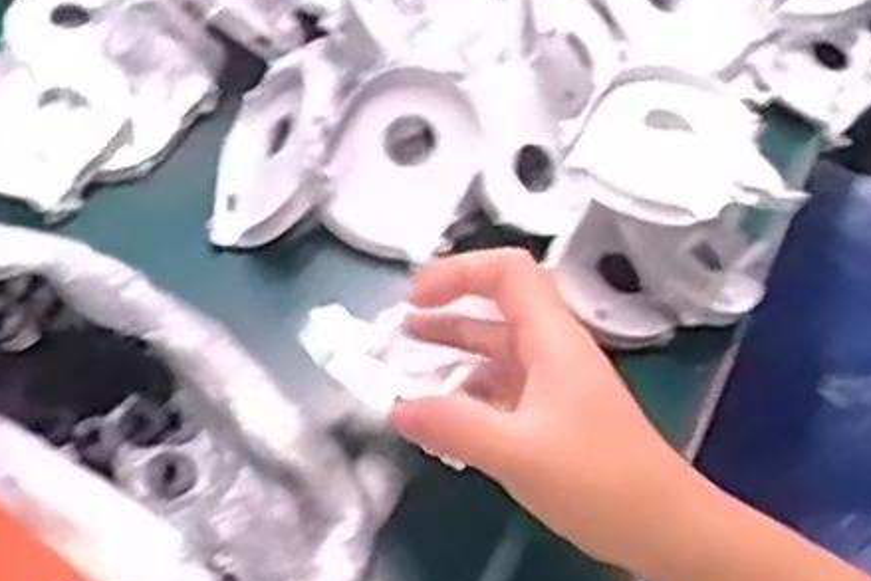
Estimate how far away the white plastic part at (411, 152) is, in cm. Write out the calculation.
Opposite edges: (400, 66), (400, 262)
True span ~ 8.9 cm
Apparent span = 262 - 66 = 196 px
Focal length ~ 1150 px
Depth = focal length * true span / apparent span = 1150 * 8.9 / 196 = 52.2 cm
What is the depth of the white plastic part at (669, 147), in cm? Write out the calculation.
Opposite edges: (578, 123), (802, 198)
True span ~ 9.9 cm
Apparent span = sqrt((802 - 578)**2 + (198 - 123)**2) = 236 px
Depth = focal length * true span / apparent span = 1150 * 9.9 / 236 = 48.2 cm
